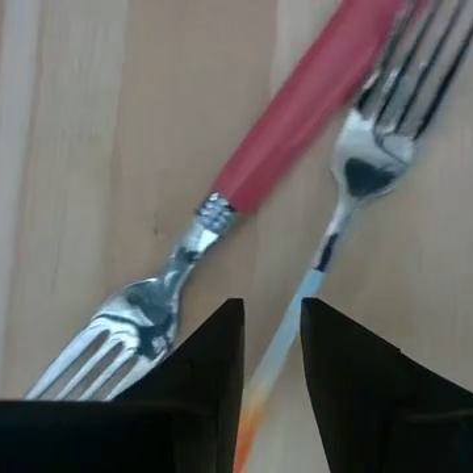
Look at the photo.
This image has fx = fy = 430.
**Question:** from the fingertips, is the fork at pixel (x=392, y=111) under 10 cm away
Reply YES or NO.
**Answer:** YES

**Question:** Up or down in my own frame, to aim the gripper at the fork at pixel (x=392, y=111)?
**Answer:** up

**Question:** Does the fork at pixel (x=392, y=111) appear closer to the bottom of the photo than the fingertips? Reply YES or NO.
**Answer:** NO

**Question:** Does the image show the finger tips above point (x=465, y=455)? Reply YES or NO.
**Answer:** YES

